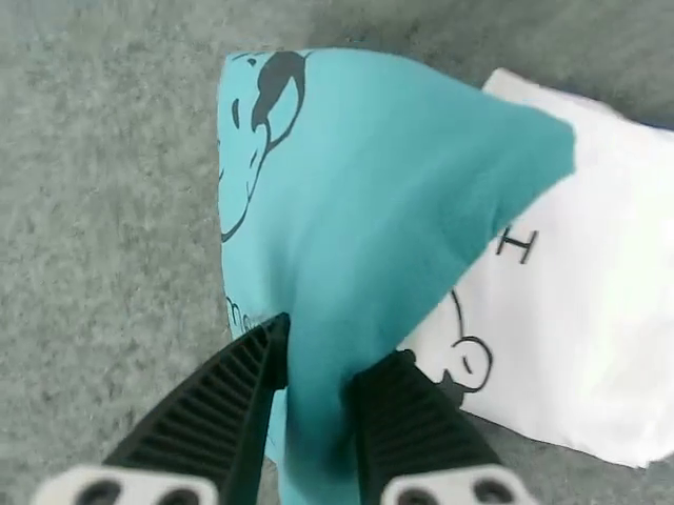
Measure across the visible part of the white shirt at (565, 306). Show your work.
Physical size ≈ 16.6 cm
Opposite edges: (524, 435), (627, 120)
Size in the image = √((627 − 524)² + (435 − 120)²) = 331 px
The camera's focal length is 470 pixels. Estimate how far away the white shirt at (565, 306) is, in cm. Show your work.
Distance = focal length × physical size ÷ size in the image = 470 × 16.6 ÷ 331 = 23.6 cm
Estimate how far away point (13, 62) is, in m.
0.298
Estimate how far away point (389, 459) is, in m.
0.085
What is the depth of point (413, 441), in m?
0.088
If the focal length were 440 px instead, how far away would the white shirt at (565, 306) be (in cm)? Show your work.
Distance = focal length × physical size ÷ size in the image = 440 × 16.6 ÷ 331 = 22.1 cm
